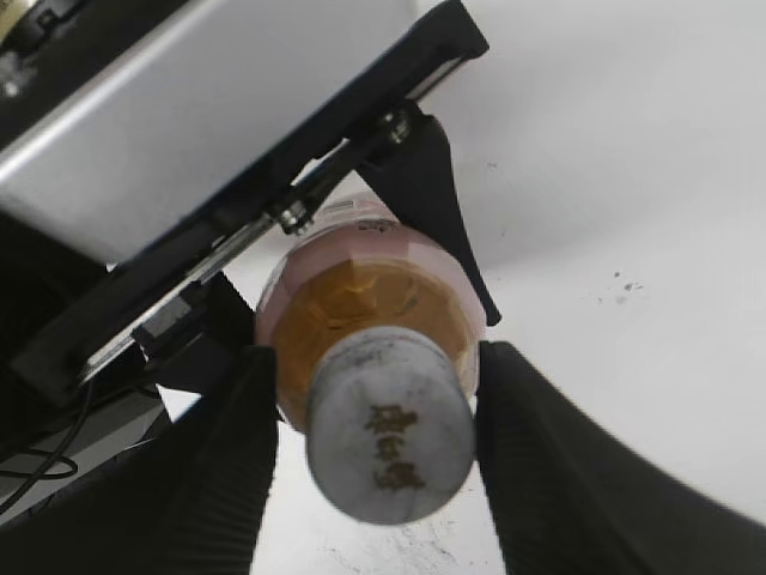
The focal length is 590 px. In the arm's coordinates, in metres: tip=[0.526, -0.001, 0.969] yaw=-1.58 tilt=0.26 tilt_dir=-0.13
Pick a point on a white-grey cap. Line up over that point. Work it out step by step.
White-grey cap: at (387, 437)
Where the gripper would land: (380, 388)
Gap right in the image ≈ -0.001 m
Gap up in the image ≈ 0.002 m
Image right, in the arm's axes = (cos(yaw), sin(yaw)) = (cos(-1.58), sin(-1.58)) = (-0.009, -1.000)
Image up, in the arm's axes = (-sin(yaw), cos(yaw)) = (1.000, -0.009)
Move = gap right * image right + gap up * image up = -0.001 * (-0.009, -1.000) + 0.002 * (1.000, -0.009) = (0.002, 0.001) m
New position = tip + move = (0.526, -0.001) + (0.002, 0.001) = (0.528, 0.000) m
Distance to move = sqrt(0.002^2 + 0.001^2) = 0.002 m
Lined up before moving (within 0.02 m)? 0.002 < 0.02, so yes
